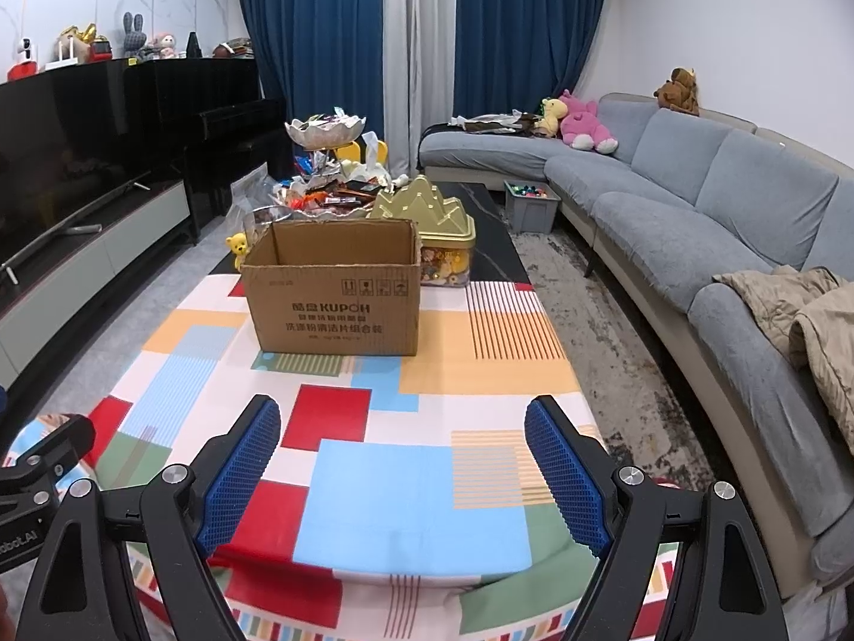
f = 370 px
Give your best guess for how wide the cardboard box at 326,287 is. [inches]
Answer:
9.1 inches
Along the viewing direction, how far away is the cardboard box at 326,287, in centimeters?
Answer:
45.2 centimeters
